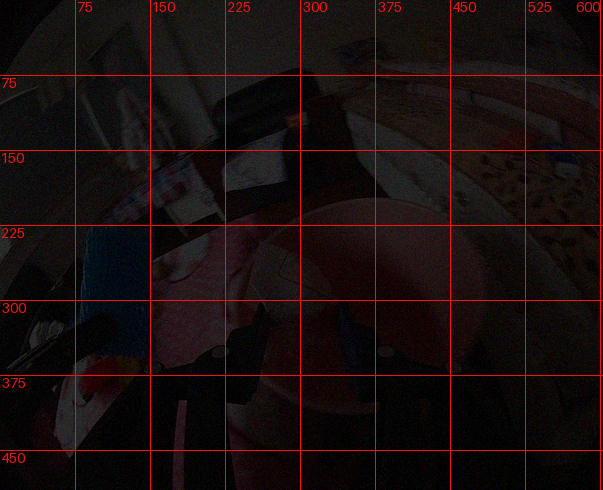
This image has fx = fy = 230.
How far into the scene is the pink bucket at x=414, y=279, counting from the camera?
about 27.6 cm
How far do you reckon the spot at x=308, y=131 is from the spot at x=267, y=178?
about 37.9 cm
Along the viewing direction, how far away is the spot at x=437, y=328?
about 24.1 cm
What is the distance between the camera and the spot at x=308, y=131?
about 125.6 cm
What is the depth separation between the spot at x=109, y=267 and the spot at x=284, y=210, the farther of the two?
about 125.0 cm
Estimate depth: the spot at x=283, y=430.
about 16.6 cm
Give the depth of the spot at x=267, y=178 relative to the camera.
about 127.7 cm
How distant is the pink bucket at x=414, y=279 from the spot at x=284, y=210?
about 114.9 cm
